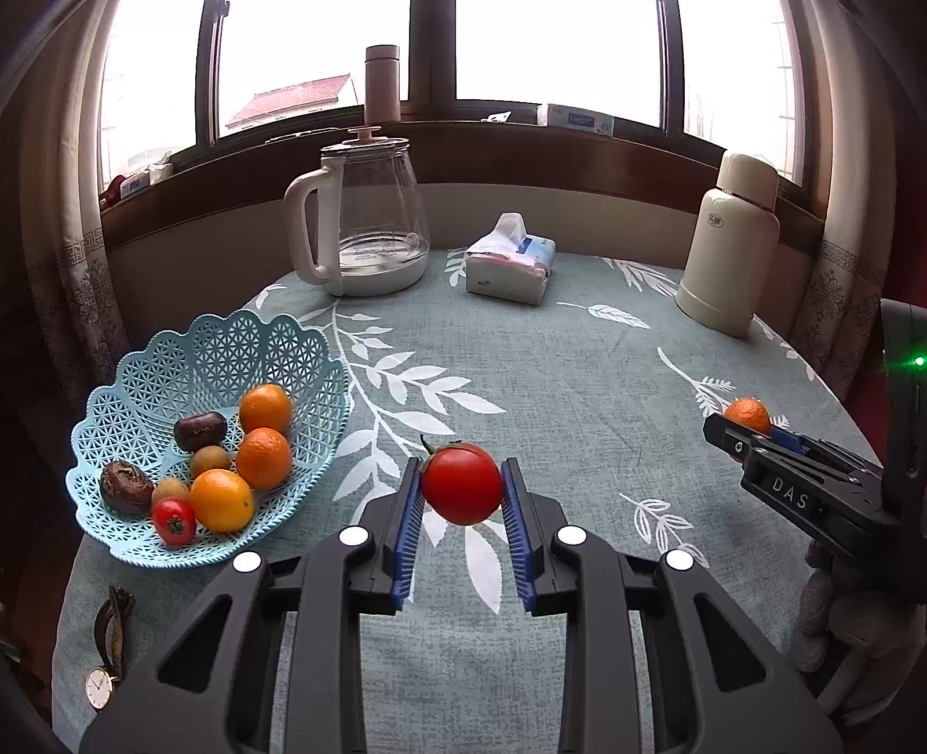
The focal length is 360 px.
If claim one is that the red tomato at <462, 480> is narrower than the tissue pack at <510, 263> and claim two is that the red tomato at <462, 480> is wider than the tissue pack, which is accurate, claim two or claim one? claim one
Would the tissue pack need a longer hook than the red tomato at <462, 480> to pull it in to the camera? yes
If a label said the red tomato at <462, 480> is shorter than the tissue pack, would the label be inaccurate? no
